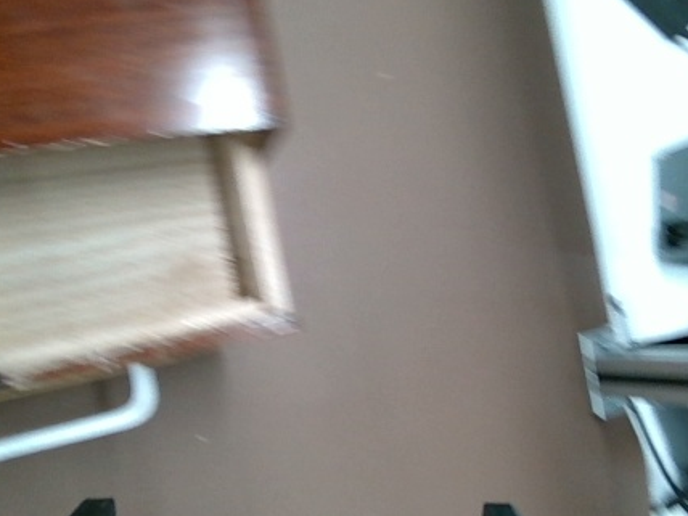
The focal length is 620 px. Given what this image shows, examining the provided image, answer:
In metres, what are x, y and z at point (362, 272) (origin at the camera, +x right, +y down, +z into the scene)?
(0.016, 0.013, 0.543)

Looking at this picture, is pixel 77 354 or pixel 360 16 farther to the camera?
pixel 360 16

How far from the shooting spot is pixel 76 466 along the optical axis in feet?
1.491

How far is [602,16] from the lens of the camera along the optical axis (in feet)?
2.149

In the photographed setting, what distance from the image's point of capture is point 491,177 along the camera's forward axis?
59.5cm

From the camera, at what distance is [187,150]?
1.288ft

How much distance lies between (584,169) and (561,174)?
27mm

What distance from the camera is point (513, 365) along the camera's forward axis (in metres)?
0.574

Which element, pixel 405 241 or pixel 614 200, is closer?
pixel 405 241

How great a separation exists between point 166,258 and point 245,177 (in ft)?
0.245

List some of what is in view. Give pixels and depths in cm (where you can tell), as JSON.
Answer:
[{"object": "tray", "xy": [69, 249], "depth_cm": 36.4}, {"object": "handle", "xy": [5, 442]}]

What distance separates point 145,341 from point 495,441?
1.205 feet

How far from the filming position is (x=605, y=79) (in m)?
0.646

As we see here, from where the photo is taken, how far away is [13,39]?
0.288 metres

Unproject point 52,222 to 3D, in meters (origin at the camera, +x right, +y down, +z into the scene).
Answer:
(-0.170, -0.020, 0.363)

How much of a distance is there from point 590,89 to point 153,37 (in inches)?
18.95

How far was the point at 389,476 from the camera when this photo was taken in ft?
1.720

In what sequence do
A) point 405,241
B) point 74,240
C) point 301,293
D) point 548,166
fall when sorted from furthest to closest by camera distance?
point 548,166 → point 405,241 → point 301,293 → point 74,240
